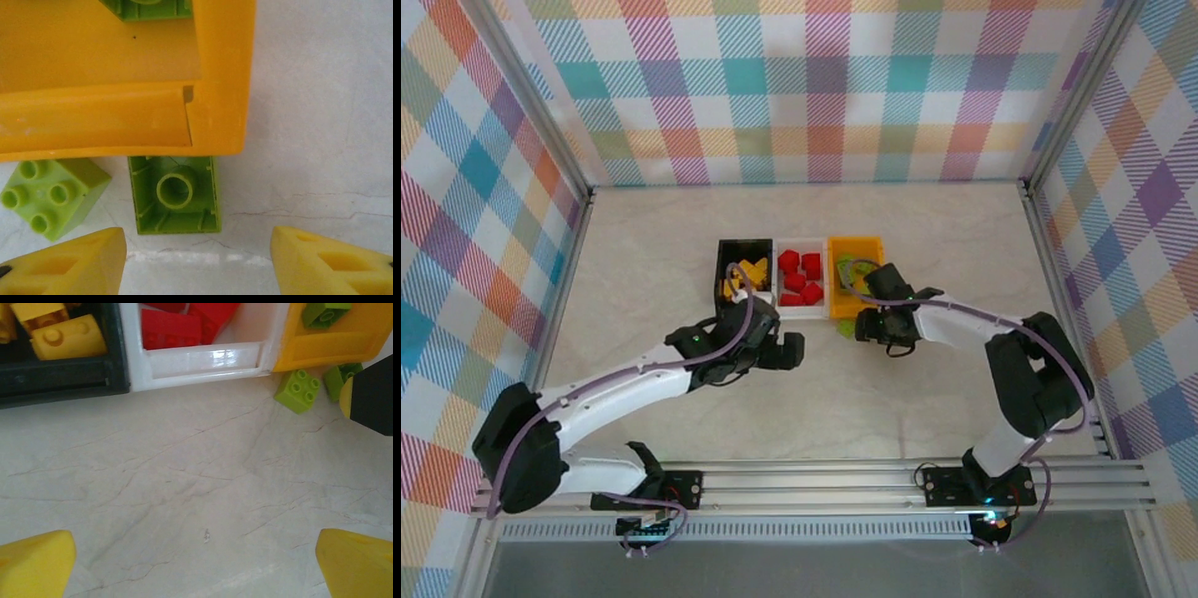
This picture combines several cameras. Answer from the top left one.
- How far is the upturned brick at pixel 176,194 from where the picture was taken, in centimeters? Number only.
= 9.8
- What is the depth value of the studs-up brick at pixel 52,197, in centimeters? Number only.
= 9.5
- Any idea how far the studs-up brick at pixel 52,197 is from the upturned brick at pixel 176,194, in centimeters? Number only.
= 4.9
